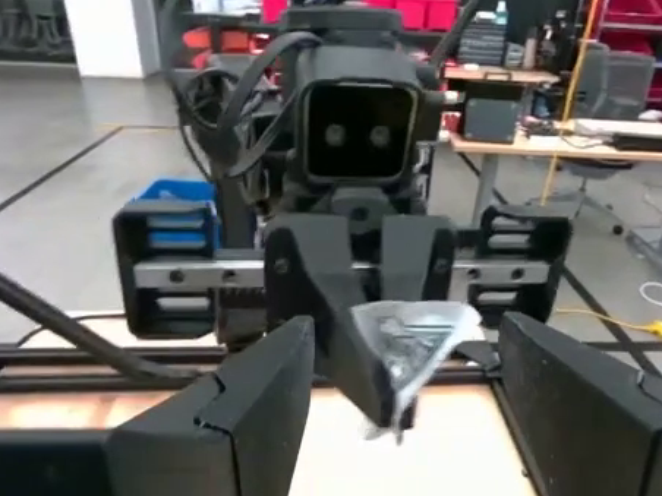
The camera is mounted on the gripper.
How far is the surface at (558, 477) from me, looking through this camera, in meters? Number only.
0.078
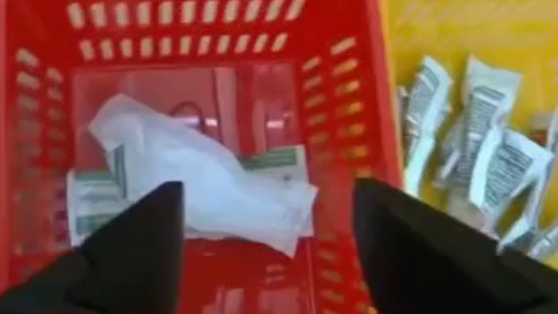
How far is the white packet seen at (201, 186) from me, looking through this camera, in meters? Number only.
0.178
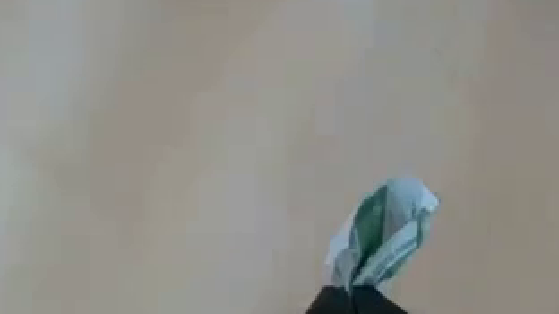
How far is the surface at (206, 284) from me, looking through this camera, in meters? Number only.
0.189
